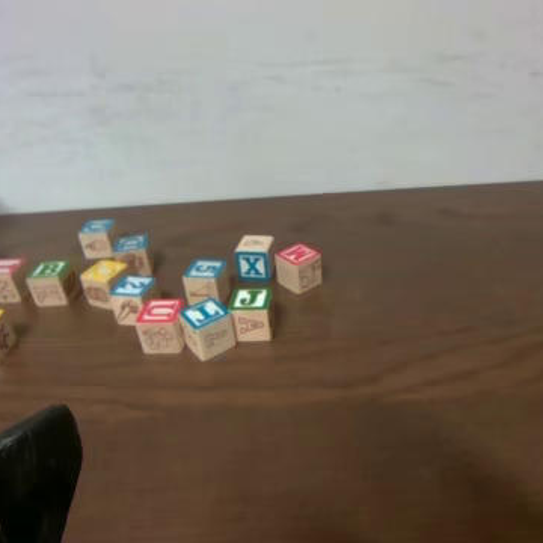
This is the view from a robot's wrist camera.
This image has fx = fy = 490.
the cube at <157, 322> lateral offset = 4.7 in left.
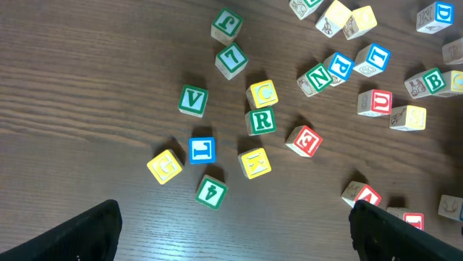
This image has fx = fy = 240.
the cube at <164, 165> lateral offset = 3.1 in left.
